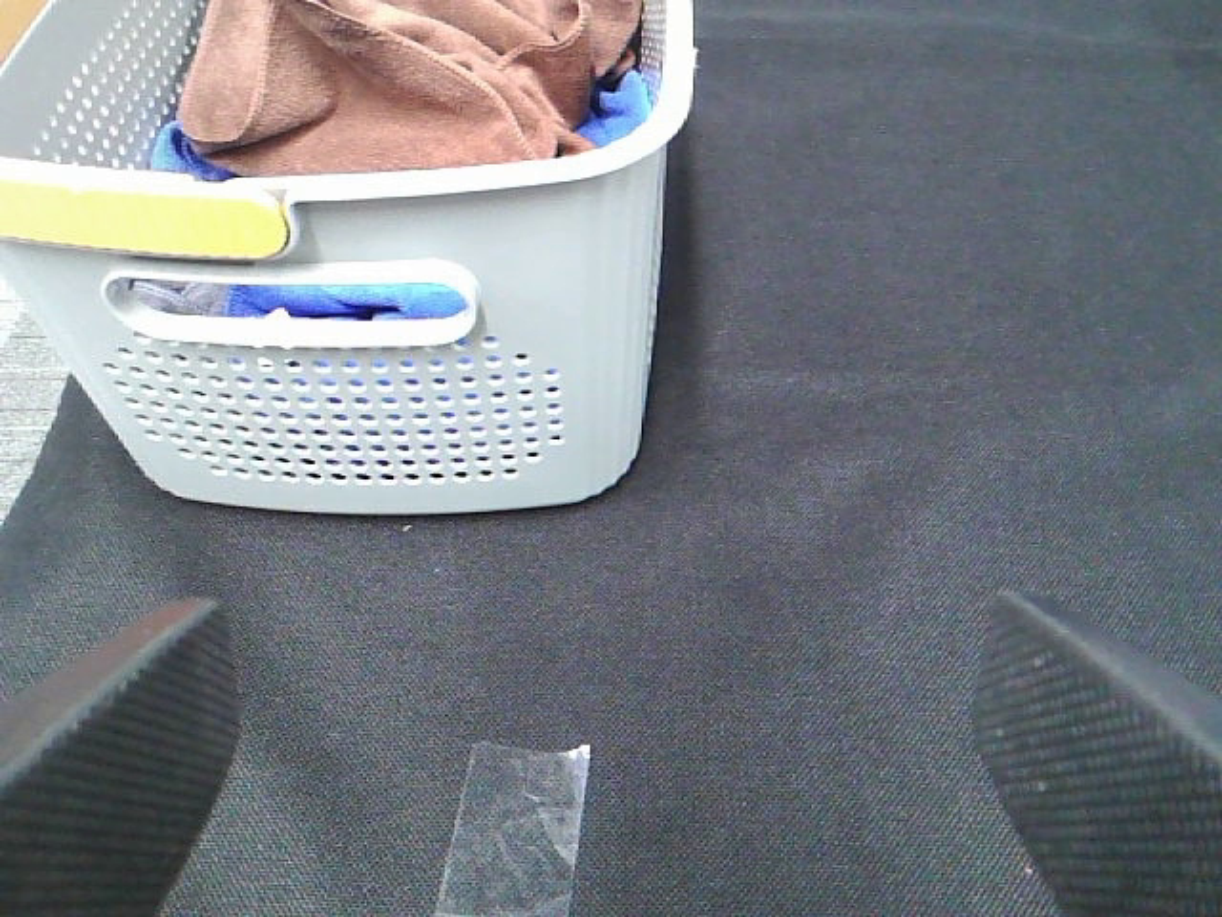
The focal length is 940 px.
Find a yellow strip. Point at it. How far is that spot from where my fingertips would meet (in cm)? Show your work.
Where the fingertips would meet: at (606, 664), depth ≈ 12.1 cm
Yellow strip: at (144, 214), depth ≈ 27.9 cm
Forward = object depth − fingertip depth = 27.9 − 12.1 = 15.8 cm
Right of the fingertips ≈ -13.6 cm
Down from the fingertips ≈ -9.1 cm
Total distance = √(forward² + right² + down²) = √(15.8² + (-13.6)² + (-9.1)²) = 22.7 cm
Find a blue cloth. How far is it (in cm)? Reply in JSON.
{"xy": [621, 106], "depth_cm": 54.9}
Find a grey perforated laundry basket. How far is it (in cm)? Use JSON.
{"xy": [384, 402], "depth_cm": 35.6}
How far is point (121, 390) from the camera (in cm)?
36.6
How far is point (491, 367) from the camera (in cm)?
34.4
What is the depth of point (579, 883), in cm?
33.0
